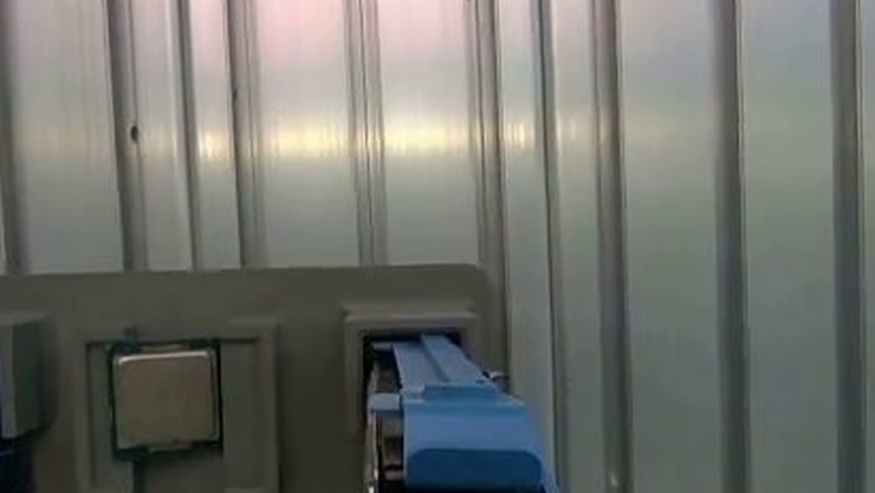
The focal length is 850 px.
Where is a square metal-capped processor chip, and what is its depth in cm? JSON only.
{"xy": [166, 404], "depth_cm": 26.9}
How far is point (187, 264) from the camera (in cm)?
28.3
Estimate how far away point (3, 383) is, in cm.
25.6
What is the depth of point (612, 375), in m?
0.287
